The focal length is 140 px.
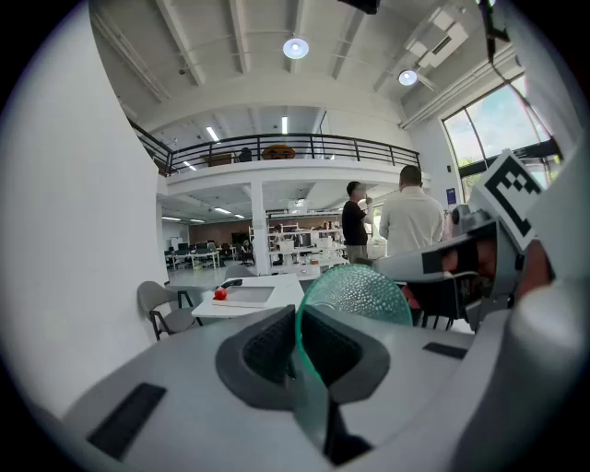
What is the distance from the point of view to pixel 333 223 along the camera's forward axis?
131.32 inches

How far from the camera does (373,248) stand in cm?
174.2

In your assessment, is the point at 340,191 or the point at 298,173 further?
the point at 340,191

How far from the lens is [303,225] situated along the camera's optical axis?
6942 mm

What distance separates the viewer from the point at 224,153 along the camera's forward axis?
317.4cm

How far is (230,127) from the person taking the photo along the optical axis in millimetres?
5058

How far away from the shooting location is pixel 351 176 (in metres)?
3.114

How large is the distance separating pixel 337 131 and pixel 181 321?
520.2 centimetres

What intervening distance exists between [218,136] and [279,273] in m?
7.106

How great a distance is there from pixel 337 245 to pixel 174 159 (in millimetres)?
5078

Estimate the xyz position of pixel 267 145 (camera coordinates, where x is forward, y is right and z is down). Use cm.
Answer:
(349.2, -77.5, -262.2)

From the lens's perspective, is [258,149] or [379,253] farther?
[258,149]

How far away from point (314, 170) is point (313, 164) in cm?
13.0

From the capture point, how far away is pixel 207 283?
3.604 m

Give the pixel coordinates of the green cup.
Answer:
[355,293]

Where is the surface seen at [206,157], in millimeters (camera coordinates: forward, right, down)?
(3076, -2407, -2169)

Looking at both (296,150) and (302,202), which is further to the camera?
(296,150)

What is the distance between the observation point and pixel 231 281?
42.65 inches
